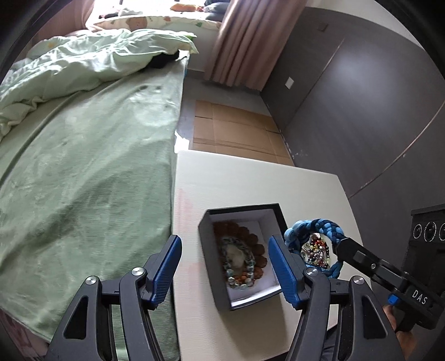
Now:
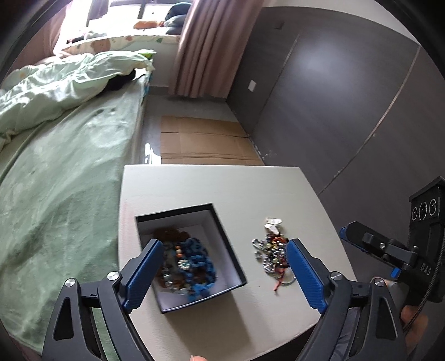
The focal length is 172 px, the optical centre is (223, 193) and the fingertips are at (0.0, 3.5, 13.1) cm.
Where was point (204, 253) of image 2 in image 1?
[264, 250]
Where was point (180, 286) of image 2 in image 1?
[241, 282]
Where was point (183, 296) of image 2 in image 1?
[242, 292]
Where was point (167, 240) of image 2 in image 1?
[228, 234]
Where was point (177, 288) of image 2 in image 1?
[238, 284]
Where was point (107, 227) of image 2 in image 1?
[158, 213]
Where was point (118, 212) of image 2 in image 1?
[172, 198]
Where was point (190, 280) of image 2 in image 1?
[252, 276]
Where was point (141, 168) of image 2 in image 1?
[195, 154]
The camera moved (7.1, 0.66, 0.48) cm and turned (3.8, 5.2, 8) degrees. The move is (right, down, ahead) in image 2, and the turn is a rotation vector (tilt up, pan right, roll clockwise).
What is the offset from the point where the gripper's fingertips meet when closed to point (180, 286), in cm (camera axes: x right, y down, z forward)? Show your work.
Same point in image 1: (241, 282)
Lens distortion: too large to triangulate
Estimated depth ≈ 17.8 cm
Right of the camera ≈ -5.1 cm
Down from the camera ≈ 11.2 cm
Offset = (right, down, depth) - fingertips = (-5.1, 11.2, 17.8) - (0.0, 3.5, 13.1) = (-5.1, 7.7, 4.7) cm
If I closed now, would that point be between the fingertips? no
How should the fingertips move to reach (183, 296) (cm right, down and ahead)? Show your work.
Same point in image 1: (242, 292)
Lens distortion: too large to triangulate
Estimated depth ≈ 18.6 cm
Right of the camera ≈ -5.2 cm
Down from the camera ≈ 13.2 cm
Offset = (right, down, depth) - fingertips = (-5.2, 13.2, 18.6) - (0.0, 3.5, 13.1) = (-5.2, 9.7, 5.5) cm
If I closed now, would that point be between the fingertips? no
